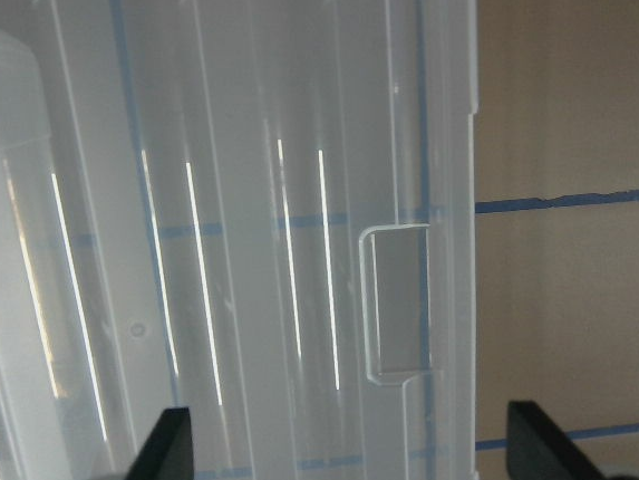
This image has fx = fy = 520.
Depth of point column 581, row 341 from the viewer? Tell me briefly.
Approximately 498 millimetres.
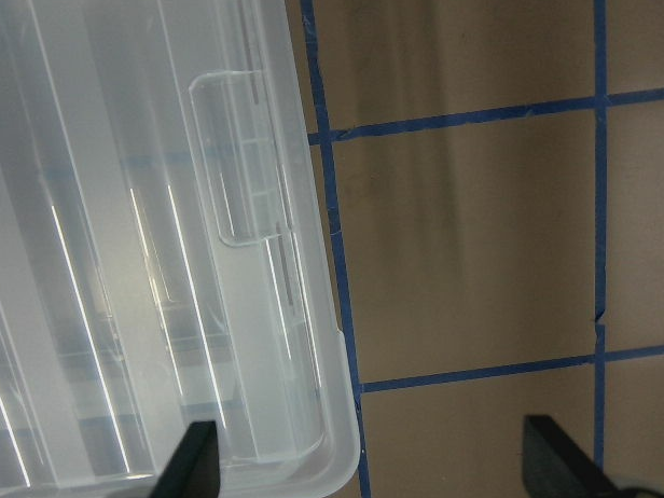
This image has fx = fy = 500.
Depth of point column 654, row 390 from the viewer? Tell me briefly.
Approximately 493 millimetres.
